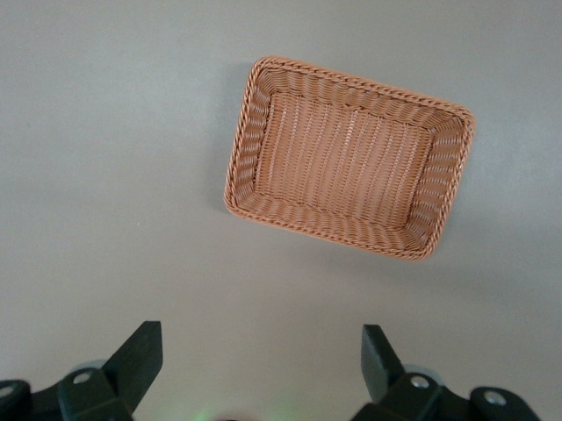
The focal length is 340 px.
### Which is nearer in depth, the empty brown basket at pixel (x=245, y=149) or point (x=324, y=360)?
In the depth comparison of the empty brown basket at pixel (x=245, y=149) and point (x=324, y=360), the closer one is the empty brown basket at pixel (x=245, y=149).

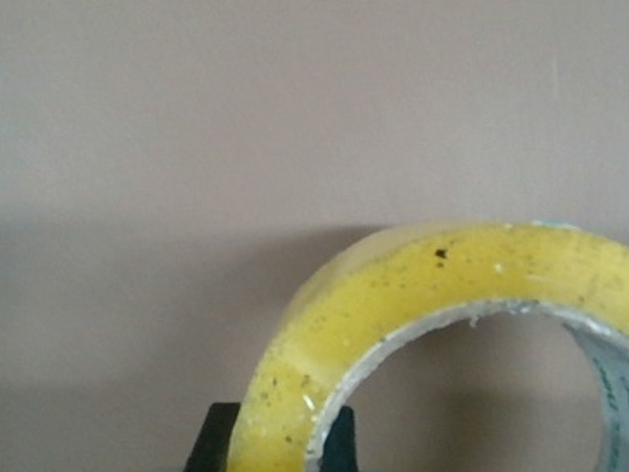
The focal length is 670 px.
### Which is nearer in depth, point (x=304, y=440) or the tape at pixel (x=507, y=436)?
In the depth comparison of point (x=304, y=440) and the tape at pixel (x=507, y=436), the closer one is point (x=304, y=440).

